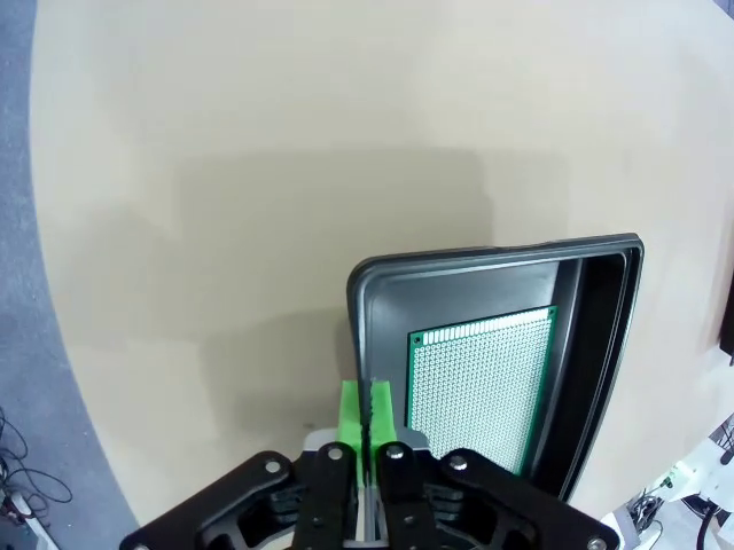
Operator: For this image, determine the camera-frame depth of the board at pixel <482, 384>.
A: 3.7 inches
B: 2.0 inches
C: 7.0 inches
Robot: C
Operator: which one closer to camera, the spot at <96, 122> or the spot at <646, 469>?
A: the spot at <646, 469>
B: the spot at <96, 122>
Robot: B
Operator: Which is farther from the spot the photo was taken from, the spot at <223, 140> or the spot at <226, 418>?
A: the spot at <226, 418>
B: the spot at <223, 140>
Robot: A
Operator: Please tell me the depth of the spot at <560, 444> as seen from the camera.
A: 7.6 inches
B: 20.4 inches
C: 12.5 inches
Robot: A
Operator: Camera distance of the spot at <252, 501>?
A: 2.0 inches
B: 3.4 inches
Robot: B
